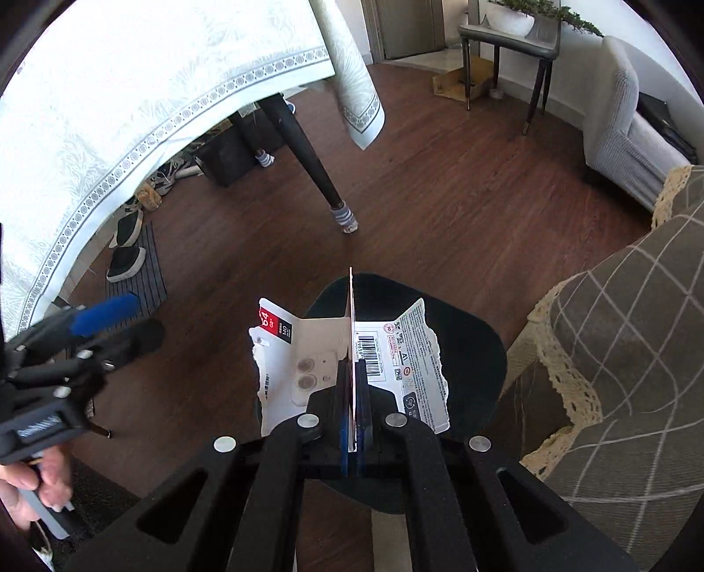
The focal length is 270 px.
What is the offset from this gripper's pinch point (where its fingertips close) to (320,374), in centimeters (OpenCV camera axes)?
(-1.6, 0.1, -0.2)

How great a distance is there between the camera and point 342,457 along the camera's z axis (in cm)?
6.8

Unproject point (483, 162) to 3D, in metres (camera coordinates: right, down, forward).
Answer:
(0.449, -0.456, 0.759)

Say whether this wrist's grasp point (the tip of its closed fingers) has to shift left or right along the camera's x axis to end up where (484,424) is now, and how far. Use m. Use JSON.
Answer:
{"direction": "right", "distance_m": 0.126}

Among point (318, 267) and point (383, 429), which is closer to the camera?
point (383, 429)

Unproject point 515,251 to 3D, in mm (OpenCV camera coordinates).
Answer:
(421, -116, 594)

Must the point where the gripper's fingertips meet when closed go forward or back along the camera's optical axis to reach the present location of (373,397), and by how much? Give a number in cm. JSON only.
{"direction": "back", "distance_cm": 3.4}

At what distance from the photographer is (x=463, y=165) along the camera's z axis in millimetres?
763

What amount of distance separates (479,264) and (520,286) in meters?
0.117

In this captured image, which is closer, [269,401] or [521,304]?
[269,401]

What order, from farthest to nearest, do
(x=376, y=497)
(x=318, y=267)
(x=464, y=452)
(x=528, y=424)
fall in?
(x=318, y=267) → (x=528, y=424) → (x=376, y=497) → (x=464, y=452)

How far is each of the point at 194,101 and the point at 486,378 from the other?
45.9 centimetres

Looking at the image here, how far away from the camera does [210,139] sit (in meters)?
0.740

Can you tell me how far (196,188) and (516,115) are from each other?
1.546 meters

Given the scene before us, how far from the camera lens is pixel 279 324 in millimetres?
133

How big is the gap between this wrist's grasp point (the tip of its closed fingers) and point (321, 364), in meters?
0.016

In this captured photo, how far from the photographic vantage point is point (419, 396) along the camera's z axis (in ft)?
0.385

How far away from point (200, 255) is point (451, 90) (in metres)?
1.387

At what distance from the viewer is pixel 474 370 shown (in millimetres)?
248

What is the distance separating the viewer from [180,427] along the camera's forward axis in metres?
0.542

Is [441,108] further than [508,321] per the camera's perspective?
Yes

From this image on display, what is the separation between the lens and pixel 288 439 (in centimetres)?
6.9

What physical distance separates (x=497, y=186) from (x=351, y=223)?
1.574 ft

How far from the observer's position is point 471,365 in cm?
25.1

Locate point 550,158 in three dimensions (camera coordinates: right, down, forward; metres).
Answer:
(0.775, -0.537, 0.733)

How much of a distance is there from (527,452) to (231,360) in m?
0.647

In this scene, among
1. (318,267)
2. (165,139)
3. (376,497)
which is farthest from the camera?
(318,267)
